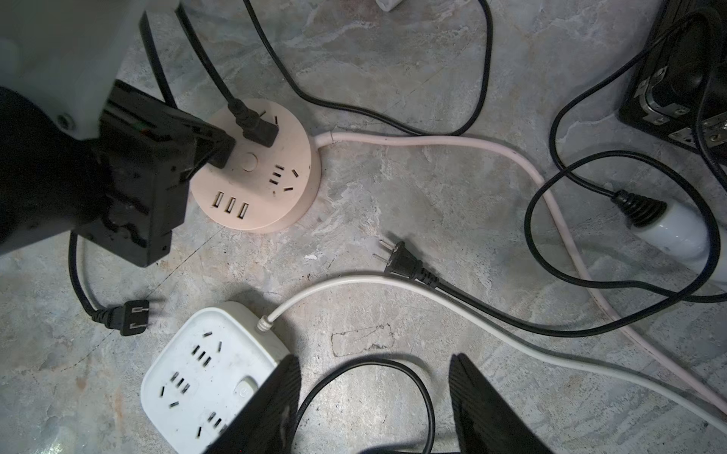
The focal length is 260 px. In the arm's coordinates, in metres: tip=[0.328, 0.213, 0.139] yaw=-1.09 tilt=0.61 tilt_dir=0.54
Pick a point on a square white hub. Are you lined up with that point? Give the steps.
Square white hub: at (197, 366)
Going straight down, the gripper lands at: (377, 309)
Error right in the picture ≈ -0.142 m
Error up in the picture ≈ -0.038 m
Picture right, in the arm's axes = (cos(yaw), sin(yaw)) = (cos(-1.09), sin(-1.09)) = (0.462, -0.887)
Picture up, in the arm's axes = (-sin(yaw), cos(yaw)) = (0.887, 0.462)
Move = error right · picture right + error up · picture up = -0.142 · (0.462, -0.887) + (-0.038) · (0.887, 0.462) = (-0.099, 0.108) m
Target = tip + move = (0.328, 0.213) + (-0.099, 0.108) = (0.229, 0.321) m
Length of the move = √((-0.099)² + 0.108²) = 0.147 m
Lined up (within 0.02 m)? 0.147 ≥ 0.02, so no
